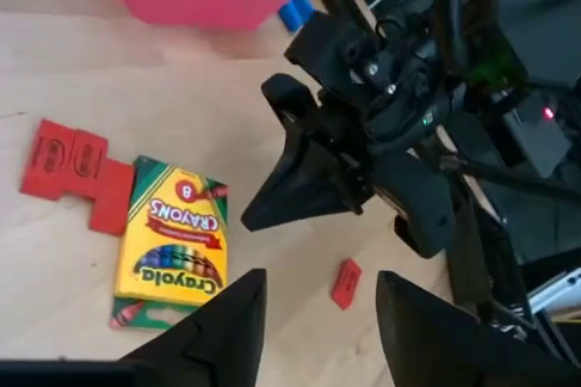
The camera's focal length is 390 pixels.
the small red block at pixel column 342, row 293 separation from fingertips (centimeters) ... 25.3
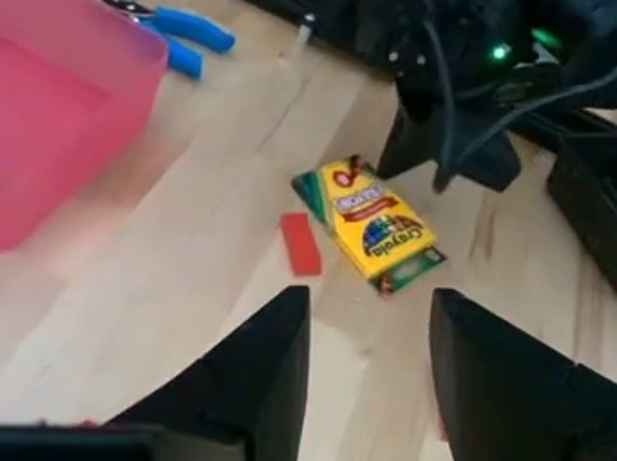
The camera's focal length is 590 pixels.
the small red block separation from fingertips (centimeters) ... 30.7
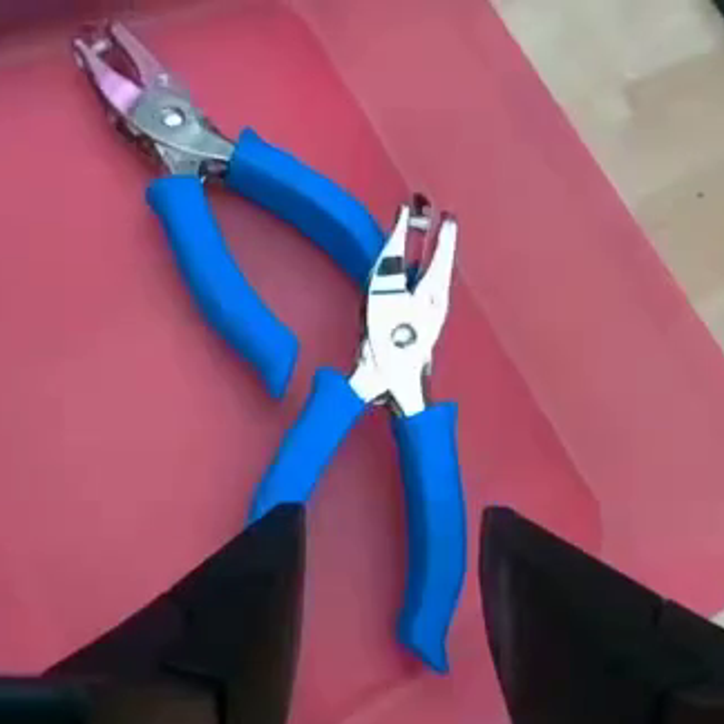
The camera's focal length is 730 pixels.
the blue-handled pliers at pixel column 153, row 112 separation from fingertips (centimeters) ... 17.3
